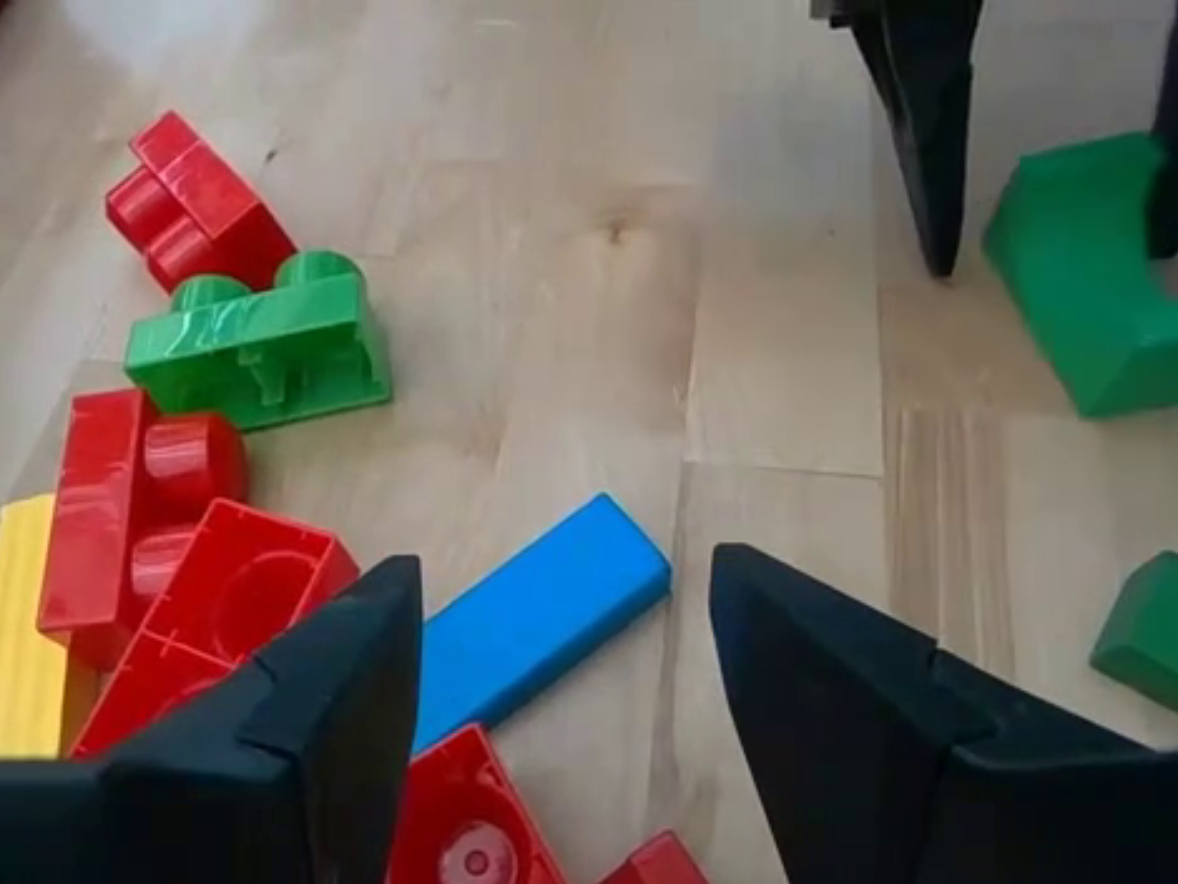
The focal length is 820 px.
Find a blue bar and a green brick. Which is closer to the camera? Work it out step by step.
Blue bar: at (586, 578), depth ≈ 17.7 cm
Green brick: at (275, 355), depth ≈ 21.2 cm
Comparison: 17.7 < 21.2
Answer: blue bar
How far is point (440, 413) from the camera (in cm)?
22.3
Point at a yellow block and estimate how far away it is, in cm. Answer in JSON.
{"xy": [33, 694], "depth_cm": 18.7}
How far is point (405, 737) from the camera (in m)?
0.09
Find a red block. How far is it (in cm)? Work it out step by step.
Position in the image: (202, 227)
Opposite edges: (148, 263), (238, 179)
Apparent span = √((238 - 148)² + (263 - 179)²) = 123 px
Real span ≈ 3.6 cm
Distance = focal length × real span / apparent span = 820 × 3.6 / 123 = 24.0 cm
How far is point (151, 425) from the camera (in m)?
0.20
